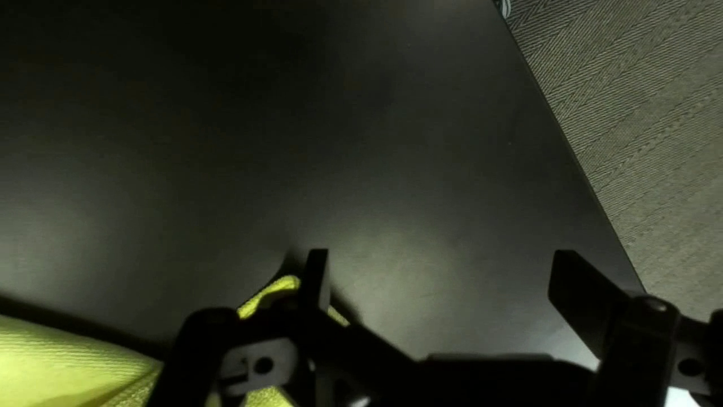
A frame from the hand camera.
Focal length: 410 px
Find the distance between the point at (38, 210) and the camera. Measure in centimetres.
22.0 cm.
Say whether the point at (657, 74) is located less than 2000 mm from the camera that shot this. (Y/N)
Y.
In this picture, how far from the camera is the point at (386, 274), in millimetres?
278 mm.
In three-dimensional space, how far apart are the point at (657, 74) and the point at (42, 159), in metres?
1.464 m.
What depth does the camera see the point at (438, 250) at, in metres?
0.280 m.
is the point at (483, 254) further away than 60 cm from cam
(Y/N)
N.
